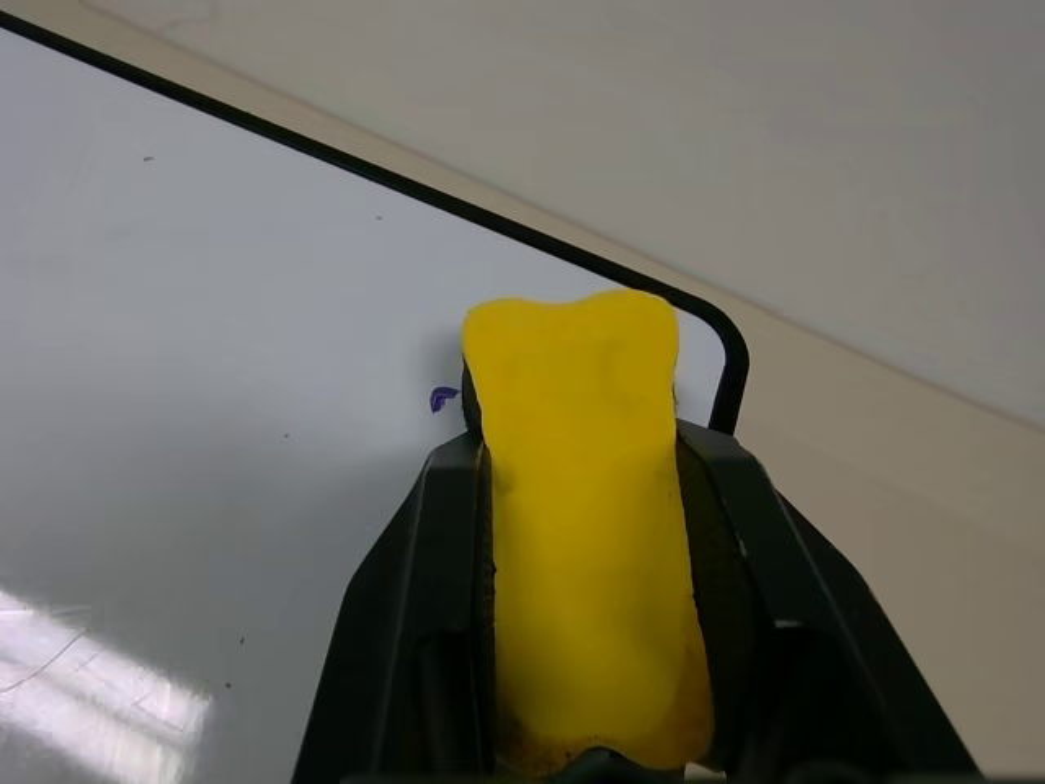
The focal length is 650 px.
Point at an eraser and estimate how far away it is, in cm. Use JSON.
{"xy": [586, 492], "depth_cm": 8.8}
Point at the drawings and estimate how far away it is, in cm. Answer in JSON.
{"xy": [443, 400], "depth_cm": 12.9}
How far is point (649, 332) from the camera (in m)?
0.101
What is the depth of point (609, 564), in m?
0.083
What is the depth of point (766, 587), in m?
0.064
